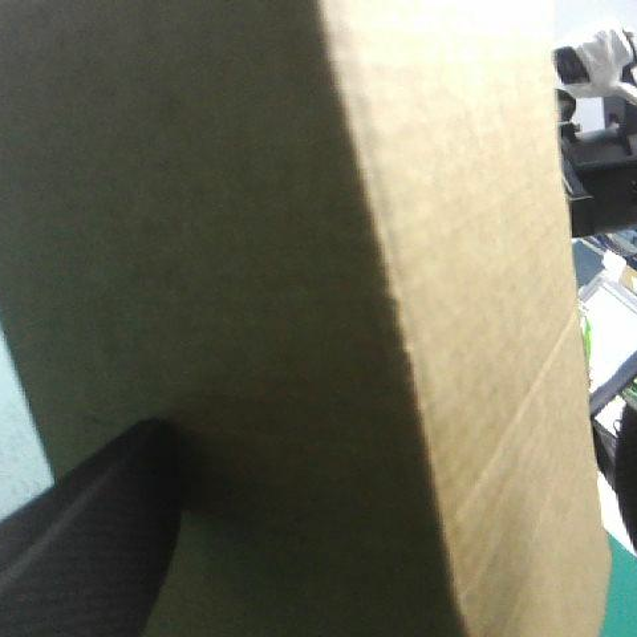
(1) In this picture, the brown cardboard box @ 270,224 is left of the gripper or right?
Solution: Left.
